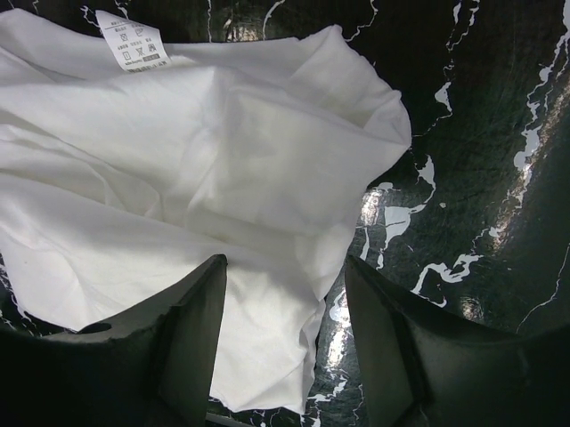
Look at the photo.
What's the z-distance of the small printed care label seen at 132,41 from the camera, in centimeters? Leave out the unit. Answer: 14.5
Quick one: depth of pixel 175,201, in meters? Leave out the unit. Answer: 0.180
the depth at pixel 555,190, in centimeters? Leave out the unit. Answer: 14.9
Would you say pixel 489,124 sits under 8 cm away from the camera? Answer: Nope
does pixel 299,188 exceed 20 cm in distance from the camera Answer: Nope
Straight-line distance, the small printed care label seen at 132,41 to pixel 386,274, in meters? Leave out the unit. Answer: 0.169
